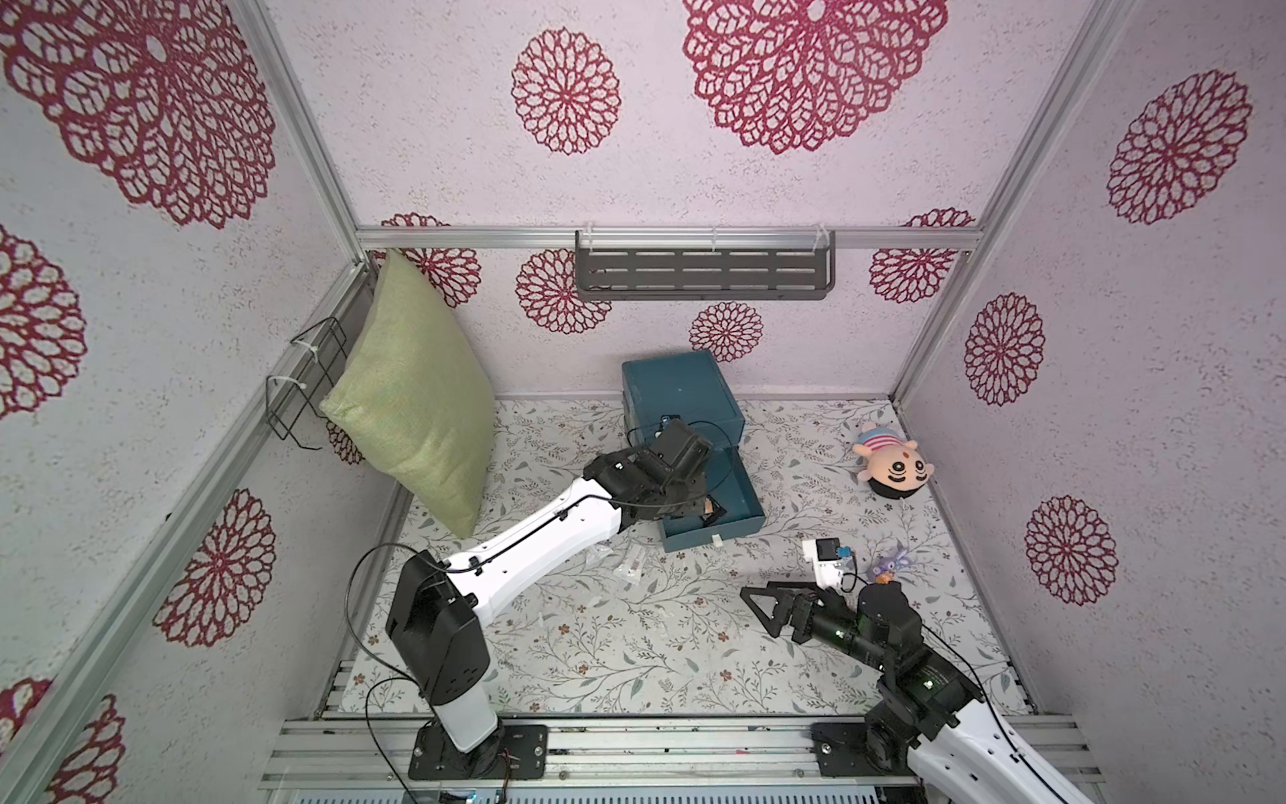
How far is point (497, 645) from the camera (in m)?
0.863
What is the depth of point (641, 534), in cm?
99.8
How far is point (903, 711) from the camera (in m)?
0.583
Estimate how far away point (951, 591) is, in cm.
92.2
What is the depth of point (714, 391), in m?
0.946
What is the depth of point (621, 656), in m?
0.852
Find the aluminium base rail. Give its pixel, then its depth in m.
(770, 753), 0.766 m
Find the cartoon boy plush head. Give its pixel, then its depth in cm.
(897, 469), 99.7 cm
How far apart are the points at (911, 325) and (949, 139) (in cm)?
39.9
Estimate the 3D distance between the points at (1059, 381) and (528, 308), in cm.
98.9
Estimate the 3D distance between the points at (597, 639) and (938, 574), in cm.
65.1
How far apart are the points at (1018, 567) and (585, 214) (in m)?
1.025
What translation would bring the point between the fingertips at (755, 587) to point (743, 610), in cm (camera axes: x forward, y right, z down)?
13.4, 0.9, 7.8
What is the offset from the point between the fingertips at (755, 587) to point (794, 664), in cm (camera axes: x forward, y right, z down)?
7.0, 8.3, 15.0
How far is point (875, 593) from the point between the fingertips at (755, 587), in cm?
19.6
